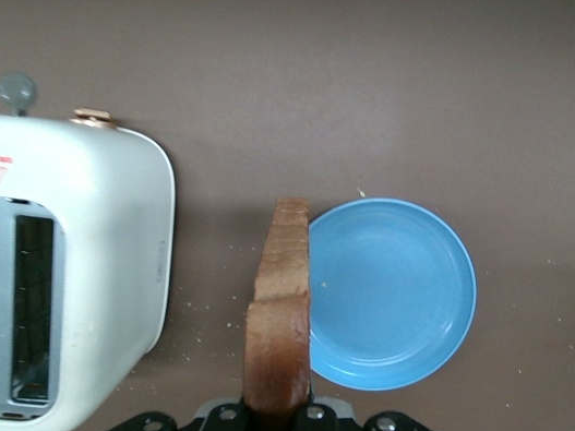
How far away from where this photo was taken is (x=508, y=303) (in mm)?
437

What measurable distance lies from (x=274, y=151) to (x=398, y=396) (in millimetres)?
297

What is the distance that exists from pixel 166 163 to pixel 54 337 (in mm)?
182

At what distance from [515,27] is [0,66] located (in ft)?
1.637

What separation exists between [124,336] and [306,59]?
0.969ft

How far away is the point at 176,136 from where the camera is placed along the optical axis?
1.390 feet

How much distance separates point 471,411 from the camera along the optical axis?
0.454 metres

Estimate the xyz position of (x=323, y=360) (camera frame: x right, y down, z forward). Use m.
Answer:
(0.038, 0.151, 0.436)

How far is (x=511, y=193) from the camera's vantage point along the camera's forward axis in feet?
1.385

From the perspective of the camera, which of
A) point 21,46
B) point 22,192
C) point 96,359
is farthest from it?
point 21,46

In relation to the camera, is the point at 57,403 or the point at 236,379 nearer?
the point at 57,403

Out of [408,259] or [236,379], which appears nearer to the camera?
[408,259]

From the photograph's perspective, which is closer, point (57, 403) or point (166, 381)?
point (57, 403)

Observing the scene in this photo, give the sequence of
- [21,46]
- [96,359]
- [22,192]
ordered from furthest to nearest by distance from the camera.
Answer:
[21,46]
[96,359]
[22,192]

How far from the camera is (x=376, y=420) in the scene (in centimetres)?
11.0

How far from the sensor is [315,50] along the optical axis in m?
0.410

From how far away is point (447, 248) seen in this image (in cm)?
41.4

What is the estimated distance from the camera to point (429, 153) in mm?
419

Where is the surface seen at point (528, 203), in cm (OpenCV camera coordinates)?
(24.9, -1.3, 42.3)

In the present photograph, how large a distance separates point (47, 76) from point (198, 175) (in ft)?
0.559

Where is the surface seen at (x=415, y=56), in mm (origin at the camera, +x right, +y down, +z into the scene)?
(125, -156, 408)

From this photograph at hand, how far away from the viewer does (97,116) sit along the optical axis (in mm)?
379

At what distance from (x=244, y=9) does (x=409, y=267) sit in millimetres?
301
